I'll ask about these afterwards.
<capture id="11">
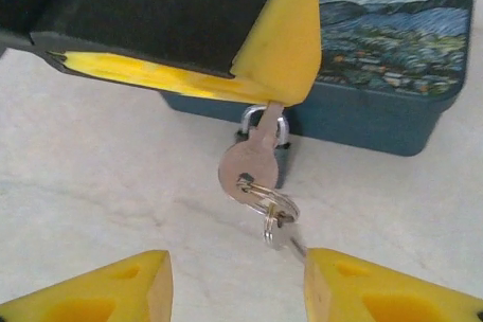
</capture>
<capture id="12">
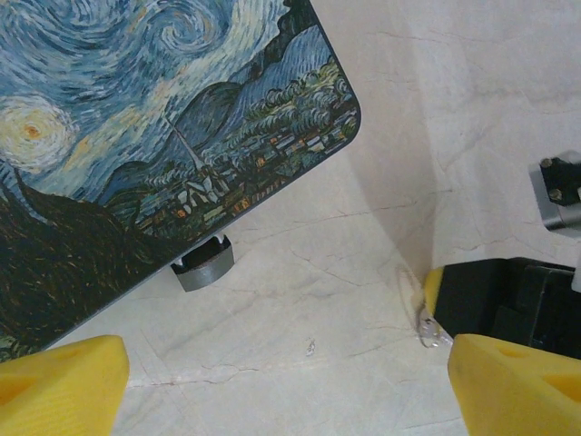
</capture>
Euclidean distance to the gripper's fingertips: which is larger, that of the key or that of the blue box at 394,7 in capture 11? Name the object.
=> blue box
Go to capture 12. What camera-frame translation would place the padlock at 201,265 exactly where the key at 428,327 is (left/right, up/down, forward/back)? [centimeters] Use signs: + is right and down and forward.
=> +15.3, +6.1, +9.8
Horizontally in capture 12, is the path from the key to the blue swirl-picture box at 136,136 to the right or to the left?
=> left
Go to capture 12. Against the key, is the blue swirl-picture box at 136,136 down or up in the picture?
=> up
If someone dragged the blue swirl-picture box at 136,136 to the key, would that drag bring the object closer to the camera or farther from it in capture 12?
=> farther
